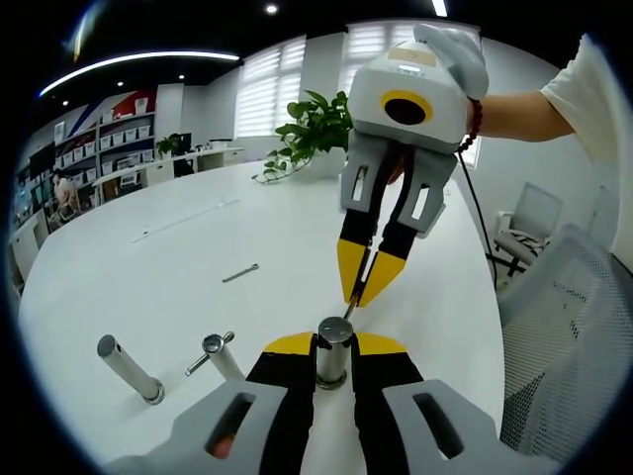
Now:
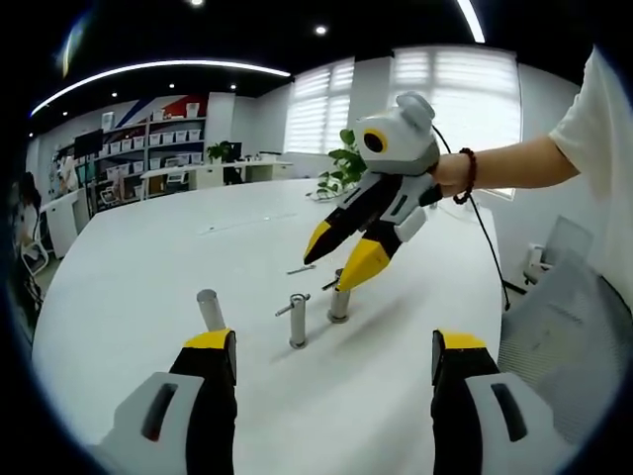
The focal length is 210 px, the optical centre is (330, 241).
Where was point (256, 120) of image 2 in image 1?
[206, 108]
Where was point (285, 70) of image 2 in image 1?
[235, 54]
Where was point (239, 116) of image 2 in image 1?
[188, 106]
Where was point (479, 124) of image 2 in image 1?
hidden
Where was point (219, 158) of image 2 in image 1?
[168, 152]
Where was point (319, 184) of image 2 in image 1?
[266, 164]
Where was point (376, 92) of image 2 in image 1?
[328, 68]
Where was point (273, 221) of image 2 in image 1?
[214, 212]
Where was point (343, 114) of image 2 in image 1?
[294, 92]
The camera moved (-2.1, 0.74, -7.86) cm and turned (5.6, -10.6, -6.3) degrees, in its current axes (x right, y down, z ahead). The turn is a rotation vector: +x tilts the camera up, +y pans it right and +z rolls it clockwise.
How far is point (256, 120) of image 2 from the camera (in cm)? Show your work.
Same point in image 1: (206, 108)
Lens distortion: too large to triangulate
Depth ≈ 458.2 cm
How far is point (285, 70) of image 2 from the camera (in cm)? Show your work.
Same point in image 1: (235, 54)
Lens distortion: too large to triangulate
Depth ≈ 315.4 cm
